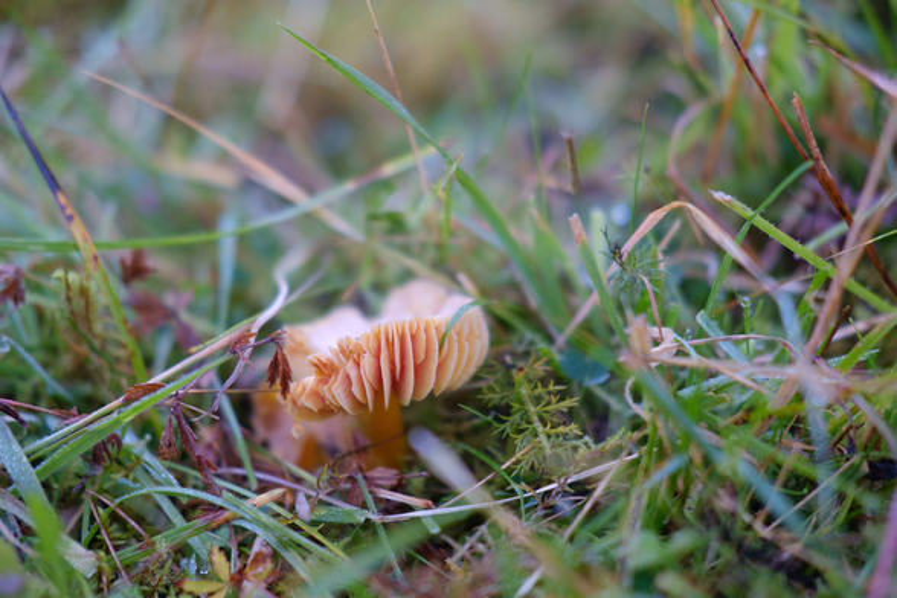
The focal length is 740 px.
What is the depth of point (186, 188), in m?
0.21
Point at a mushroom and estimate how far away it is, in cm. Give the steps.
Position in the image: (379, 366)
Edges: (278, 424), (481, 308)
Apparent size = sqrt((481 - 278)^2 + (424 - 308)^2) = 234 px
True size: about 4.0 cm
Depth = focal length * true size / apparent size = 740 * 4.0 / 234 = 12.6 cm
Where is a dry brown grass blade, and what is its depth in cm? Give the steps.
Position in the image: (244, 159)
Edges: (83, 70), (360, 235)
Apparent size = sqrt((360 - 83)^2 + (235 - 70)^2) = 322 px
True size: about 7.6 cm
Depth = focal length * true size / apparent size = 740 * 7.6 / 322 = 17.5 cm
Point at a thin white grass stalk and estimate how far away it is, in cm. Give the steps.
Position in the image: (502, 502)
Edges: (380, 520), (636, 456)
Apparent size = sqrt((636 - 380)^2 + (520 - 456)^2) = 264 px
True size: about 4.1 cm
Depth = focal length * true size / apparent size = 740 * 4.1 / 264 = 11.5 cm
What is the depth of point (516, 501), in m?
0.12
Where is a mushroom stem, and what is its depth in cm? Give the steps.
Position in the image: (385, 435)
Edges: (380, 403), (391, 467)
Apparent size = sqrt((391 - 380)^2 + (467 - 403)^2) = 65 px
True size: about 1.2 cm
Depth = focal length * true size / apparent size = 740 * 1.2 / 65 = 13.7 cm
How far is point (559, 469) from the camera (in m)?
0.12
